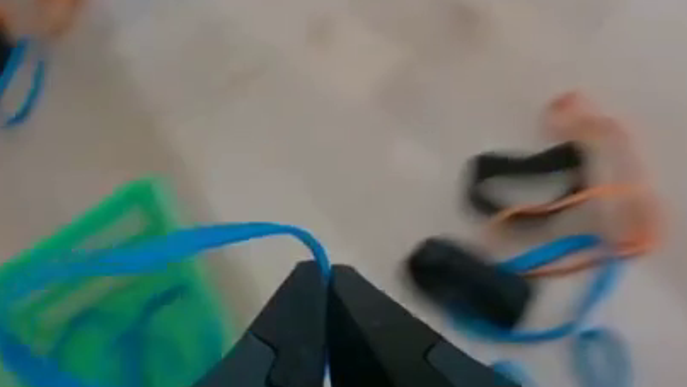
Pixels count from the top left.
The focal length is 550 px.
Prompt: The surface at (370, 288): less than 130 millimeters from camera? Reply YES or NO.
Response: YES

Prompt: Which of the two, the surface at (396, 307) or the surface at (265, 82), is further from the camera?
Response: surface at (265, 82)

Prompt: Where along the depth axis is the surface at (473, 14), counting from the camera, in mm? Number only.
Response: 316

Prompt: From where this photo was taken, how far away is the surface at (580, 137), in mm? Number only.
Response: 270

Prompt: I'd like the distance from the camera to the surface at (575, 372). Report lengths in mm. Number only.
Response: 227

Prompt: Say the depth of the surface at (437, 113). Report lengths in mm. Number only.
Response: 292

